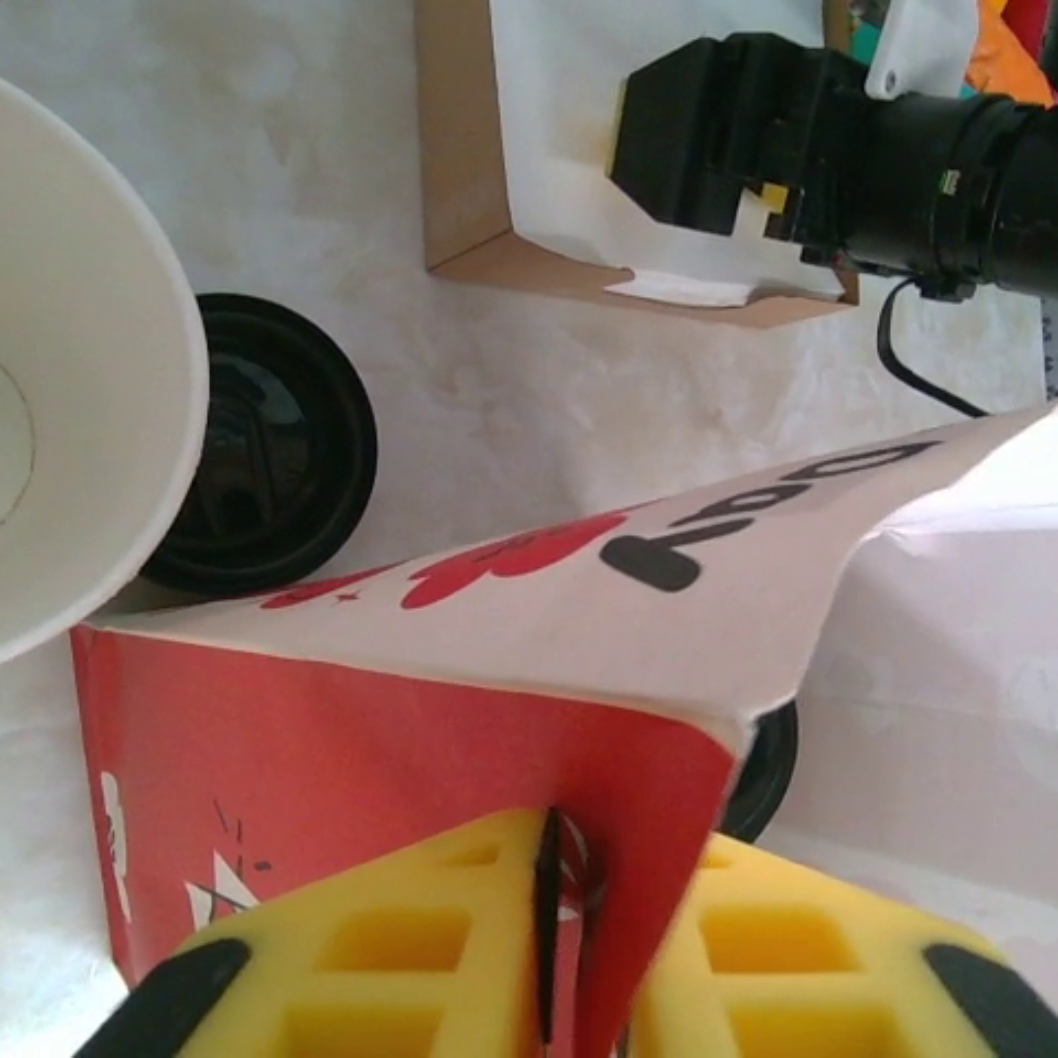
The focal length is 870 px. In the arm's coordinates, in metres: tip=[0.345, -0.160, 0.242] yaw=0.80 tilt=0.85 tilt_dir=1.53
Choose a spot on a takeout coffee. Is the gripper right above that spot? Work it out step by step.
Takeout coffee: pixel (272, 477)
Where the gripper would land: (111, 679)
Error right in the picture ≈ 0.039 m
Error up in the picture ≈ 0.064 m
Picture right, in the arm's axes = (cos(yaw), sin(yaw)) = (cos(0.80), sin(0.80)) = (0.697, 0.717)
Picture up, in the arm's axes = (-sin(yaw), cos(yaw)) = (-0.717, 0.697)
Move = error right * picture right + error up * picture up = 0.039 * (0.697, 0.717) + 0.064 * (-0.717, 0.697) = (-0.019, 0.073) m
New position = tip + move = (0.345, -0.160) + (-0.019, 0.073) = (0.326, -0.087) m
Length of the move = sqrt((-0.019)^2 + 0.073^2) = 0.075 m
Lined up (within 0.02 m)? 0.075 >= 0.02, so no
